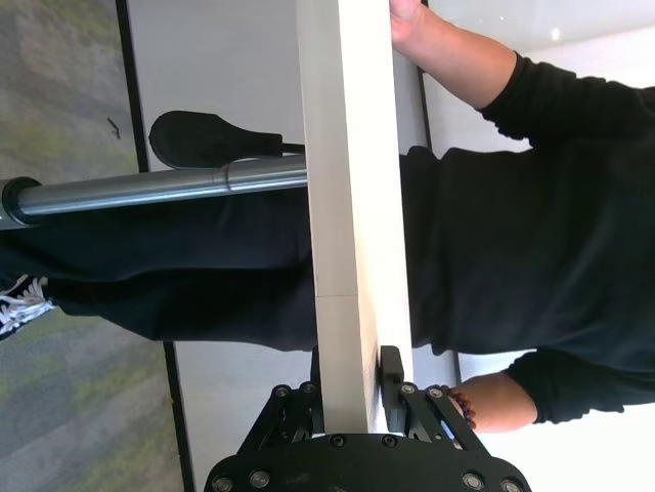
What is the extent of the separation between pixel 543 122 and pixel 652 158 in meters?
0.162

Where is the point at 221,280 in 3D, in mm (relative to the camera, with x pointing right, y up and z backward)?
(-185, -56, -705)

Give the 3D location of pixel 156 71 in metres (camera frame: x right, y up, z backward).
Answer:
(-0.612, 0.630, -1.428)

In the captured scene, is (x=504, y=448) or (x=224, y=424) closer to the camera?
(x=504, y=448)

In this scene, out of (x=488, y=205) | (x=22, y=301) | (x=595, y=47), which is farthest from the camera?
(x=595, y=47)

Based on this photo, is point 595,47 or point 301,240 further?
point 595,47

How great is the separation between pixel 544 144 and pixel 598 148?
9.5 cm

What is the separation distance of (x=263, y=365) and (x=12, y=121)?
994mm

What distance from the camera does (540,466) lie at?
1209 millimetres

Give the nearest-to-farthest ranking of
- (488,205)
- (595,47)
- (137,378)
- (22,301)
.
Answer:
(488,205) → (22,301) → (595,47) → (137,378)

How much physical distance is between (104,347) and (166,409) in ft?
1.220

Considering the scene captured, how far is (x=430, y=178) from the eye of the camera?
611mm

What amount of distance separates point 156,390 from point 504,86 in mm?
1357

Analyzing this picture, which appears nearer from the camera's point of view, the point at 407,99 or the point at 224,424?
the point at 407,99

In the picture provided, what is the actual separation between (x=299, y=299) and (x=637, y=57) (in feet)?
3.863

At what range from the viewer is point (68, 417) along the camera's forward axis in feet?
3.365

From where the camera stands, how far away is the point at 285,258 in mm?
639

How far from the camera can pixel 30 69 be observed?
1.048 m

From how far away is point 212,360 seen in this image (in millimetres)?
1436

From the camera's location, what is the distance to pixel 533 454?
3.978 feet

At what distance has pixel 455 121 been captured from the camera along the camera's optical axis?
1203mm

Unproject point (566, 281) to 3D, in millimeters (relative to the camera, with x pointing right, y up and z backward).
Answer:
(318, -44, -533)

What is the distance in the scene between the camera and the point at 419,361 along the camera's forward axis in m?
1.280
